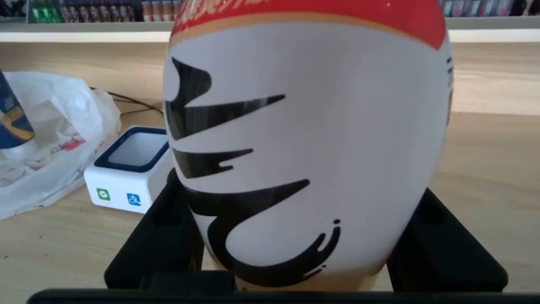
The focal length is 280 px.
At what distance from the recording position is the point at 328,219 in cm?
6.6

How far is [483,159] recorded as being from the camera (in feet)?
1.499

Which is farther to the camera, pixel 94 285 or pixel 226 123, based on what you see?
pixel 94 285

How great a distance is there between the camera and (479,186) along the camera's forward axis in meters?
0.399

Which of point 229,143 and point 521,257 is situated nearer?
point 229,143

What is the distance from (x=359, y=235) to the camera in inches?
2.76

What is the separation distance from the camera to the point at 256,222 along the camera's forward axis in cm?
6.8

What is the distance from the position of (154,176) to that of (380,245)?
30.4cm

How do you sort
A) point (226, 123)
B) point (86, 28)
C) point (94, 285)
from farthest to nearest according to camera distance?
point (86, 28), point (94, 285), point (226, 123)

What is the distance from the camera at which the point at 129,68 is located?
654 millimetres

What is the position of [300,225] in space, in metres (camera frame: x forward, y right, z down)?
(0.067, 0.008, 0.017)

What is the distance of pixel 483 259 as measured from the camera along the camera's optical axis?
0.069 m

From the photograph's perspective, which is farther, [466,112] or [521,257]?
[466,112]

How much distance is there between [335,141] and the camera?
0.192 feet

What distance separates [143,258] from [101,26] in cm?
54.3

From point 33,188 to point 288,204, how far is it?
1.434 ft

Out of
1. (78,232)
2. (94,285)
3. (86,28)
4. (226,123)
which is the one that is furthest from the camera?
(86,28)

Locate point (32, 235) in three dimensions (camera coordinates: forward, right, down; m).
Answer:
(0.327, -0.278, 0.096)

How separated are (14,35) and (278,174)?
671mm

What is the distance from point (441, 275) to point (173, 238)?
0.068 m

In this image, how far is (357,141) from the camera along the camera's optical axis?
5.9cm

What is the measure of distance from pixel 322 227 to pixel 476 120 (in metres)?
0.617

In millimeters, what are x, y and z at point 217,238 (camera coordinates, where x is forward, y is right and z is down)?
(76, -14, 23)
